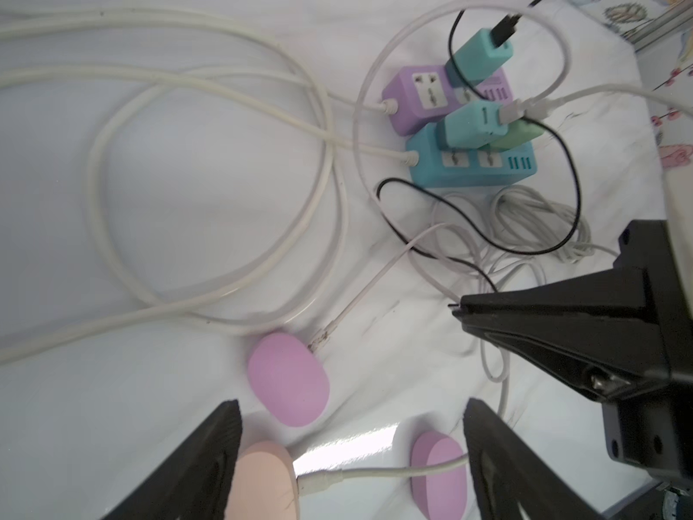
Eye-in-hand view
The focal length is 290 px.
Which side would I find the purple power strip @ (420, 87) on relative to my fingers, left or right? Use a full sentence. Measured against the claw, the purple power strip @ (420, 87) lies right.
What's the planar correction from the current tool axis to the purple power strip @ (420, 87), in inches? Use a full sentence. In the end effector's frame, pointing the fingers straight at the purple power strip @ (420, 87) calls for a shift of 2 in to the right and 4 in up.
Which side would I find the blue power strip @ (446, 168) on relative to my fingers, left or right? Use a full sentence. Measured against the claw, the blue power strip @ (446, 168) lies right.
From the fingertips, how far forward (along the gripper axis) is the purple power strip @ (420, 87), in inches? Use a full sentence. The axial distance from the jaws to the purple power strip @ (420, 87) is 10 in.
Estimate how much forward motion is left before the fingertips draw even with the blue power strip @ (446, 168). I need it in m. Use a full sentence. Along where the gripper points, the separation between its tips and the blue power strip @ (446, 168) is 0.21 m.
